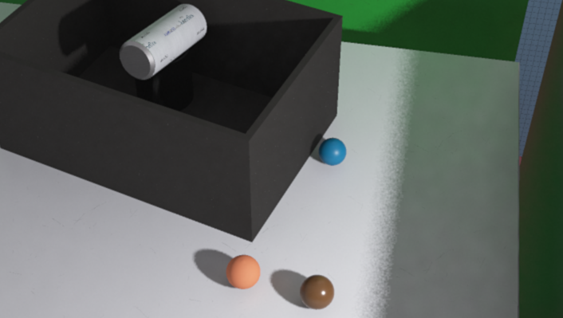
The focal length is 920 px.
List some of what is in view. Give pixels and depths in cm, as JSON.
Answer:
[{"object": "ball", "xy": [316, 292], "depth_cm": 102.6}, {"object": "can", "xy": [163, 41], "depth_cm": 116.7}]

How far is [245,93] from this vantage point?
132.1 centimetres

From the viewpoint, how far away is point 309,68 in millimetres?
1115

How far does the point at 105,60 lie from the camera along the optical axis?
1.375 meters

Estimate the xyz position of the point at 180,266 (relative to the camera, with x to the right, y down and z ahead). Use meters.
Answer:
(-0.120, 0.128, 1.098)

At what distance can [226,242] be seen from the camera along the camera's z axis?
1125 mm

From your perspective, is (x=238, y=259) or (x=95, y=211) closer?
(x=238, y=259)

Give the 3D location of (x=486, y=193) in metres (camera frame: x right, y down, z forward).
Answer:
(0.265, 0.044, 1.185)

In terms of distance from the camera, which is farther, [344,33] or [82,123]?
[344,33]

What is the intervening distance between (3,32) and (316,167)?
0.433m

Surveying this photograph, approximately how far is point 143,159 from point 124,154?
1.10 inches

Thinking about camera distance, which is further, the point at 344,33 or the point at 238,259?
the point at 344,33

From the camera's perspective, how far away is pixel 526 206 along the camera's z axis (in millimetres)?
1392

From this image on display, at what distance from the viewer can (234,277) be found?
1050 mm

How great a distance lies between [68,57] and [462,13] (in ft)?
2.075

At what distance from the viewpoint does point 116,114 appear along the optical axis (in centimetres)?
108.1

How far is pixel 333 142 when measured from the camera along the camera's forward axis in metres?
1.199

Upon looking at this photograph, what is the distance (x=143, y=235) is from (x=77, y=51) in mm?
337
